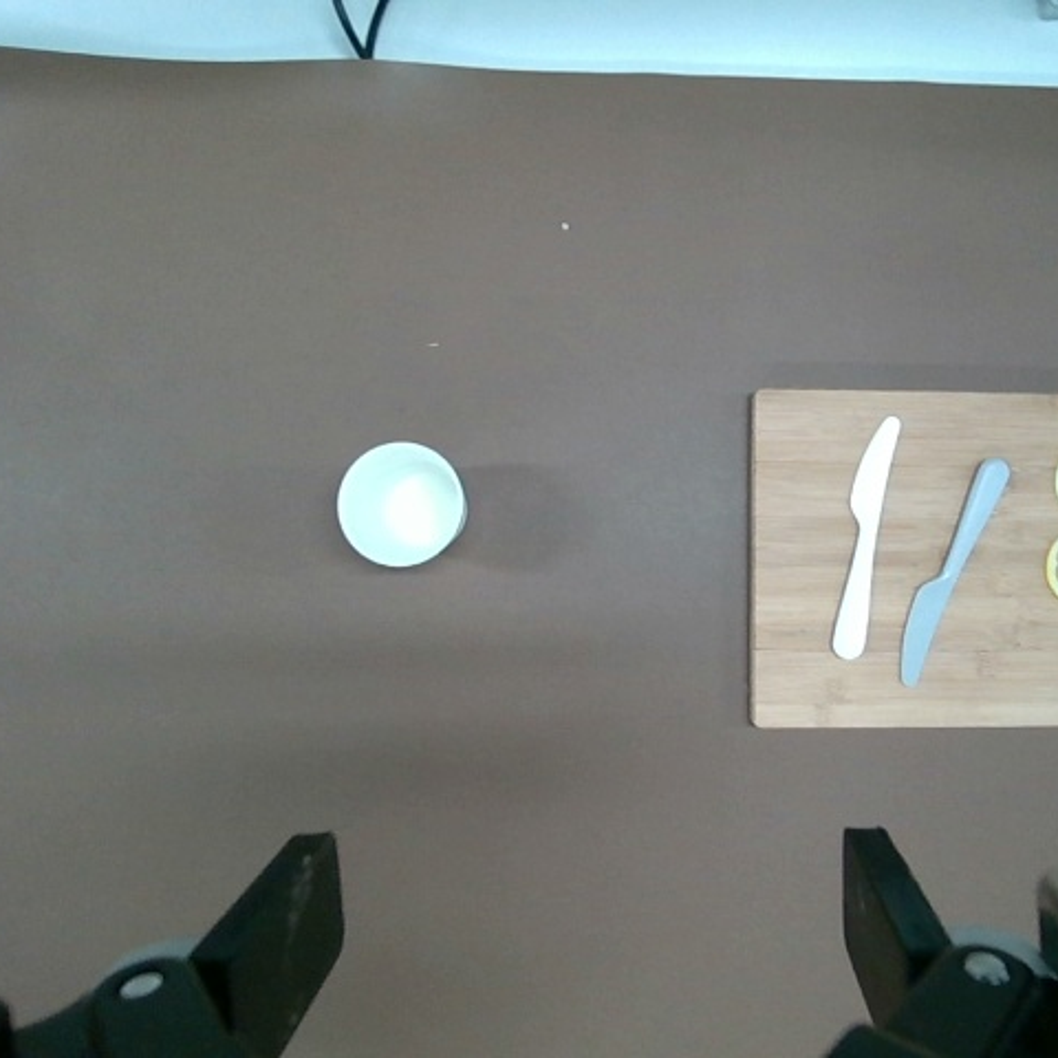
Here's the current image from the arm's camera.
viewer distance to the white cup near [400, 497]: 55.2 centimetres.
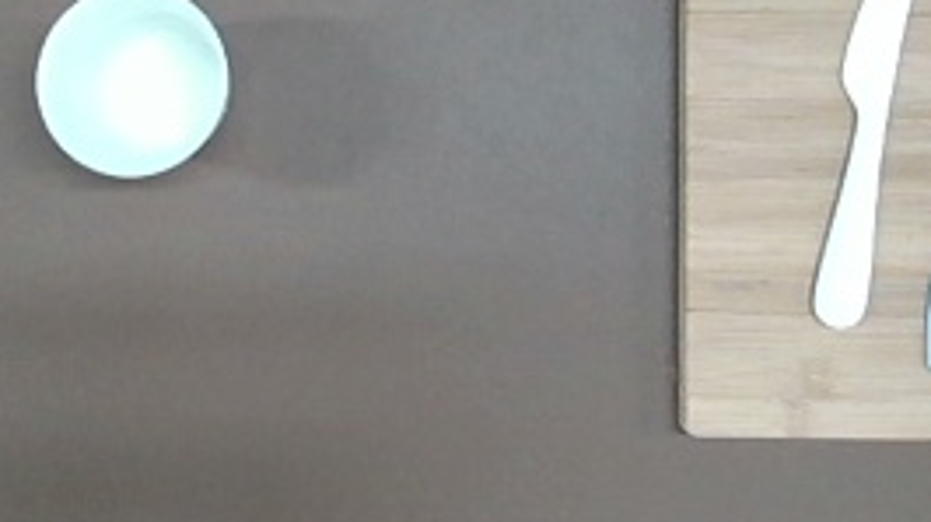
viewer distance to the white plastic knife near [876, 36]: 58.4 centimetres.
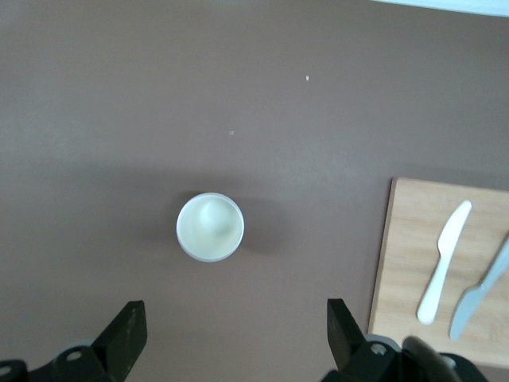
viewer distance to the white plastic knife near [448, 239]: 40.6 centimetres.
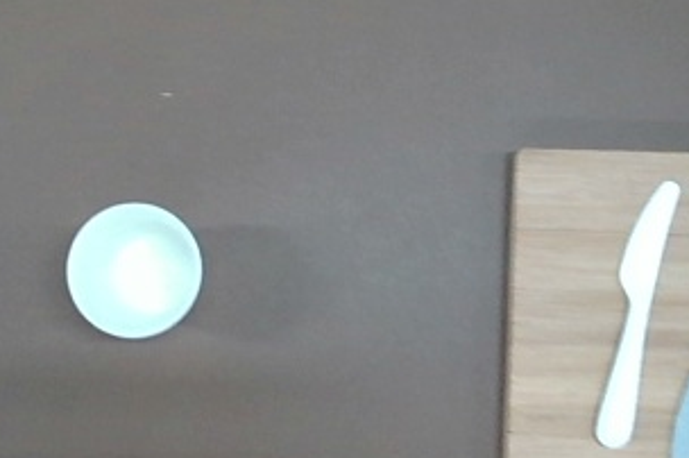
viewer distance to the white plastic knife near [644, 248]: 55.2 centimetres.
